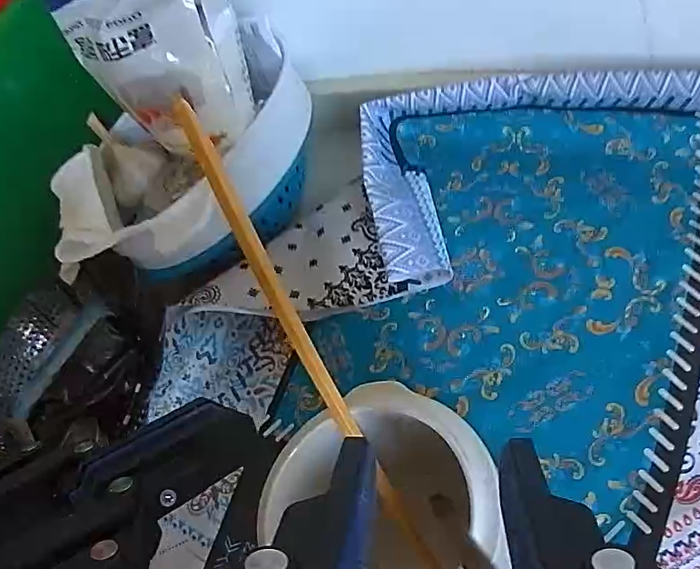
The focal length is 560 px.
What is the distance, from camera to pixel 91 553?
10.3 cm

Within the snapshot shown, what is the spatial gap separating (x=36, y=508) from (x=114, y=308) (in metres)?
0.241

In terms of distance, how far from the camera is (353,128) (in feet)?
1.368

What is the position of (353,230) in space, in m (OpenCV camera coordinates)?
(0.002, -0.036, 0.369)

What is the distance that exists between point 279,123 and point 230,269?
9.9 centimetres

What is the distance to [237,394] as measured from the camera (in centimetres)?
35.9

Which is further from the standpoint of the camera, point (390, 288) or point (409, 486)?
point (390, 288)

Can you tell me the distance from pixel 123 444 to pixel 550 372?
0.202m

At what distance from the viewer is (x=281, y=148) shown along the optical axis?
0.346 metres

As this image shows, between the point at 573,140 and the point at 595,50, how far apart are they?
64mm

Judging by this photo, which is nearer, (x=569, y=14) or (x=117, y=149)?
(x=569, y=14)

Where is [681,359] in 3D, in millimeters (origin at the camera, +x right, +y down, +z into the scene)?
(157, 35, 232)

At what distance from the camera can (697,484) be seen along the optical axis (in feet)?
0.657

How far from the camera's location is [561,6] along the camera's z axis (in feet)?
0.878

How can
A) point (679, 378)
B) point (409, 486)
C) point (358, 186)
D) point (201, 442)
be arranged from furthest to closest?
point (358, 186), point (679, 378), point (409, 486), point (201, 442)

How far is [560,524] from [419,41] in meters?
0.327

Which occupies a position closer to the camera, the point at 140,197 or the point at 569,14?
the point at 569,14

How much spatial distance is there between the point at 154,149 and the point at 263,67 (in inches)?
4.79

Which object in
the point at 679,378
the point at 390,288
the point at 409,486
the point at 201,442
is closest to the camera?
the point at 201,442

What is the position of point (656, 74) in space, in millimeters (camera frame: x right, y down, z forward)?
(159, -115, 251)

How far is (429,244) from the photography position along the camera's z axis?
0.316 meters

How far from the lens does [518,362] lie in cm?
27.6

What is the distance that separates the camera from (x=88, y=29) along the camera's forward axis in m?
0.292
